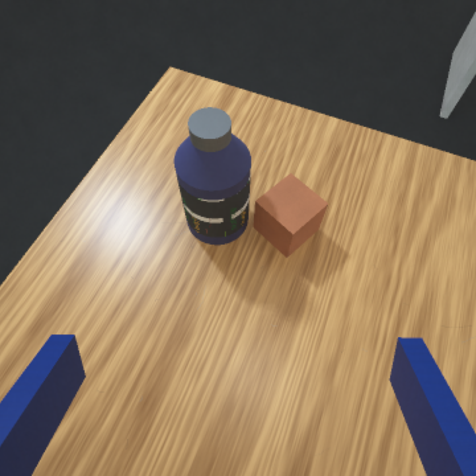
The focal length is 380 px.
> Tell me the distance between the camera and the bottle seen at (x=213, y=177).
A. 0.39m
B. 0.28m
B
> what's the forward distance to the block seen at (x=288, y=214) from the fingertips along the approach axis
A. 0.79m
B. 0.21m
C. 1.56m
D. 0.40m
B
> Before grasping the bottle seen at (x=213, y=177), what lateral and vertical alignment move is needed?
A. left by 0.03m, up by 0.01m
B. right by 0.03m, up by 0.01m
A
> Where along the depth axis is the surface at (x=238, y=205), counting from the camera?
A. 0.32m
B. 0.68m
A
